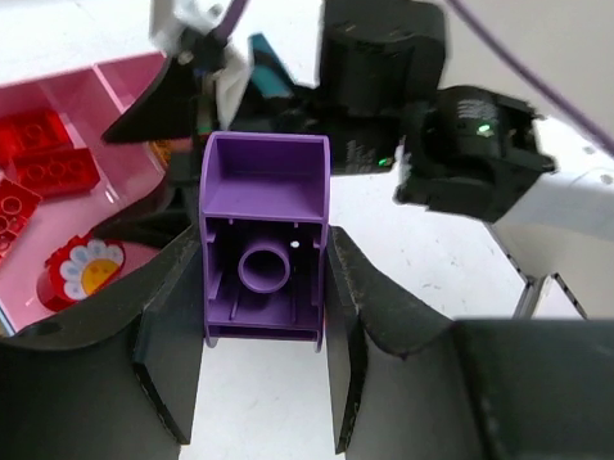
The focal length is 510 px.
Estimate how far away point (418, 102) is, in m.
0.29
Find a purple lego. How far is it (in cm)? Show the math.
Pixel: (263, 183)
Edges: (259, 337), (266, 134)
Span in pixels = sqrt((266 - 259)^2 + (337 - 134)^2) = 203 px
True span: about 5.4 cm
Distance = focal length * true span / span in pixels = 510 * 5.4 / 203 = 13.6 cm
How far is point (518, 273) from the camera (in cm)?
83.5
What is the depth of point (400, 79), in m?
0.27
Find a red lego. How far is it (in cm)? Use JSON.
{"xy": [7, 208], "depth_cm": 36.7}
